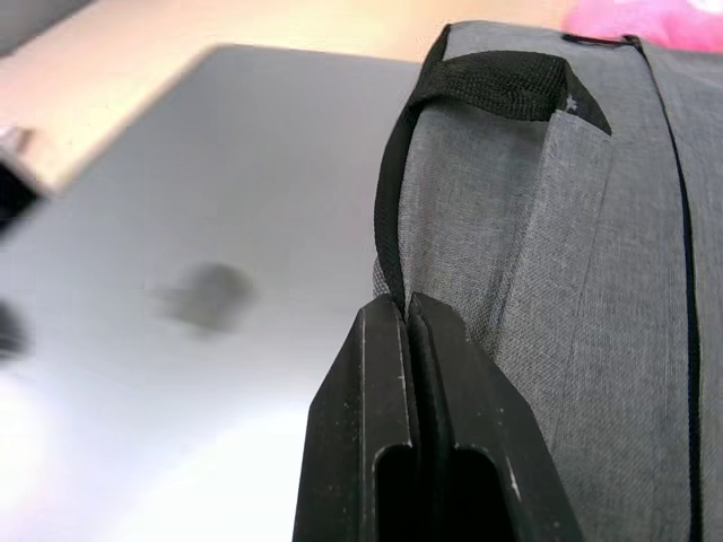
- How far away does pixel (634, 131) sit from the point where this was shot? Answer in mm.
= 144
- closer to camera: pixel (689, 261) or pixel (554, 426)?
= pixel (554, 426)
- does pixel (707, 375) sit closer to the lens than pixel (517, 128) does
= Yes
